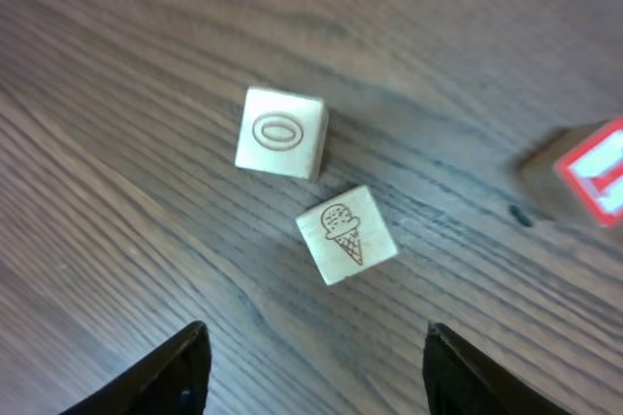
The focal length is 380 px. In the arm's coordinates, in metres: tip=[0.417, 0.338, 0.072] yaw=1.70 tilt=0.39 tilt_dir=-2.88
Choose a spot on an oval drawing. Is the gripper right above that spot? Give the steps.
Oval drawing: at (276, 130)
Going straight down, the gripper lands at: (325, 275)
Offset right in the picture ≈ -0.018 m
Offset up in the picture ≈ 0.061 m
Picture right, in the arm's axes = (cos(yaw), sin(yaw)) = (cos(1.70), sin(1.70)) = (-0.129, 0.992)
Picture up, in the arm's axes = (-sin(yaw), cos(yaw)) = (-0.992, -0.129)
Move = offset right × picture right + offset up × picture up = -0.018 × (-0.129, 0.992) + 0.061 × (-0.992, -0.129) = (-0.058, -0.026) m
Goal = tip + move = (0.417, 0.338) + (-0.058, -0.026) = (0.359, 0.312) m
Distance to move = √((-0.058)² + (-0.026)²) = 0.064 m
Lined up (within 0.02 m)? 0.064 ≥ 0.02, so no
